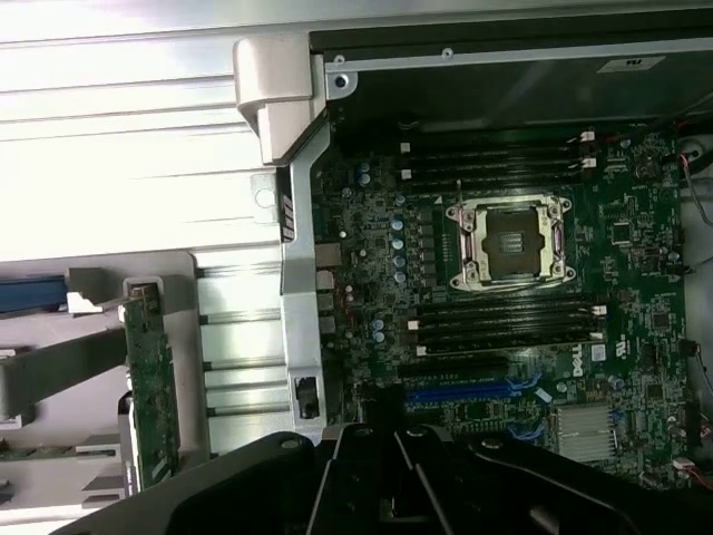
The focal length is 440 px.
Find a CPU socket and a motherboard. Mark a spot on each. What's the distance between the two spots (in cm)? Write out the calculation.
CPU socket: at (510, 234), depth ≈ 34.8 cm
Motherboard: at (501, 268), depth ≈ 34.9 cm
Difference across the image ≈ 2.8 cm
Depth difference = 34.9 − 34.8 = 0.1 cm
Straight-line distance = √(difference across the image² + depth difference²) = √(2.8² + 0.1²) = 2.8 cm
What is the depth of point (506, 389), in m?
0.350
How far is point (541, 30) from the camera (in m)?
0.200
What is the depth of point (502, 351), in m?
0.352
